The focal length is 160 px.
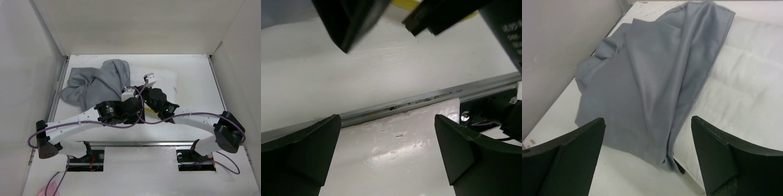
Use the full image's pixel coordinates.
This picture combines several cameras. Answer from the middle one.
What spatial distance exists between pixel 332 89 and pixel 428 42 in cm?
21.8

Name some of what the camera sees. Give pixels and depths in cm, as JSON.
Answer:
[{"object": "metal rail", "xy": [424, 102], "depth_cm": 37.9}]

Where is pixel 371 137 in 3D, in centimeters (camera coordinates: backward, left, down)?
(-36.2, 4.8, 8.5)

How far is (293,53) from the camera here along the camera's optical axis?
0.875 ft

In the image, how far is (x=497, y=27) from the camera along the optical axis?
6.8cm

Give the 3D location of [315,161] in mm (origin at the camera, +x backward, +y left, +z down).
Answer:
(-105, 51, 40)

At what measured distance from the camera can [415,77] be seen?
0.352 m

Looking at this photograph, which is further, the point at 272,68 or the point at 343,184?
the point at 343,184

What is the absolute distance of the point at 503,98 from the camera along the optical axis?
0.448 meters

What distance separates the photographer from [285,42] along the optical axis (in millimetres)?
258

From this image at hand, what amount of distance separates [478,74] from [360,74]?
0.299 meters

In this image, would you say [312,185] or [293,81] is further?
[293,81]

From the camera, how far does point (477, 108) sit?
0.434 meters

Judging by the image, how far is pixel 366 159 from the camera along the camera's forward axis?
14.79 inches

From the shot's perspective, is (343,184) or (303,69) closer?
(303,69)

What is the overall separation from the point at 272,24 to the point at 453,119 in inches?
16.62

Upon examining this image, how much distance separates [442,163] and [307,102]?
0.392 metres

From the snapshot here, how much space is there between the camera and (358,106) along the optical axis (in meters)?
0.332
